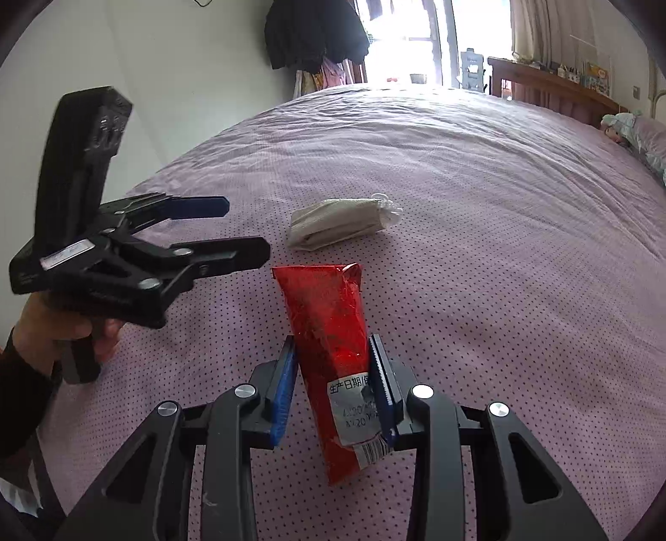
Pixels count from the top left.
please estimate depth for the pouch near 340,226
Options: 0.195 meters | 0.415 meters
0.195 meters
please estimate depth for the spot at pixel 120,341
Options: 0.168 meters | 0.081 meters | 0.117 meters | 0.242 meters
0.168 meters
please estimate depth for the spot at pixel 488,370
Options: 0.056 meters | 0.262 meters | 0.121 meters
0.121 meters
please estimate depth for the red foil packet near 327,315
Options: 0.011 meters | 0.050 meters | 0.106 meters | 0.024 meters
0.106 meters
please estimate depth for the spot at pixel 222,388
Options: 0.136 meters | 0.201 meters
0.136 meters
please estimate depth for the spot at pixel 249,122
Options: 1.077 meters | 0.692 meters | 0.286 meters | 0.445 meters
0.692 meters
